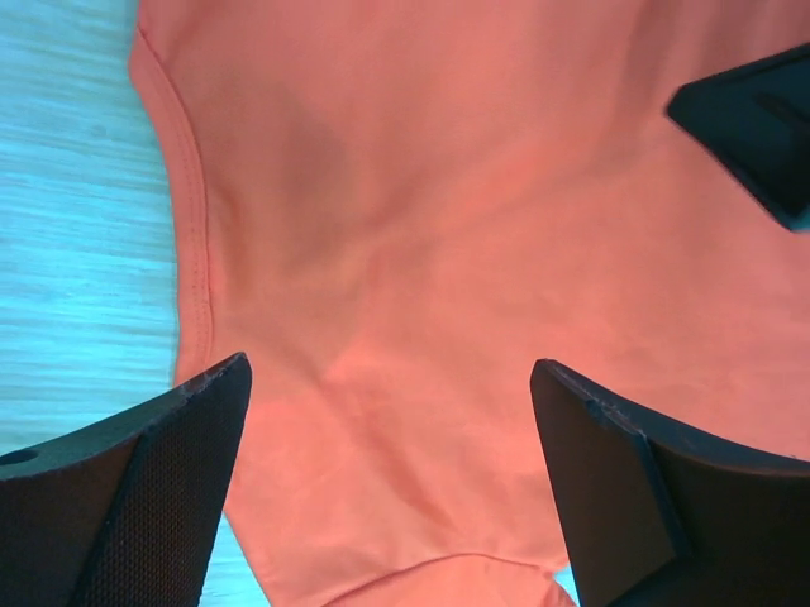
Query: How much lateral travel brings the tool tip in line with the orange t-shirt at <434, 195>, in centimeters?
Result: 1.7 cm to the right.
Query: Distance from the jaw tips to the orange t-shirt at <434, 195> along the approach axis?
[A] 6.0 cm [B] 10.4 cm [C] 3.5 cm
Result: B
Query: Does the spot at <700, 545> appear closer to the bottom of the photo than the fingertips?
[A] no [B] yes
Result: B
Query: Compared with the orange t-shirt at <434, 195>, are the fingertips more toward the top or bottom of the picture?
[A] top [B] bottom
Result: B
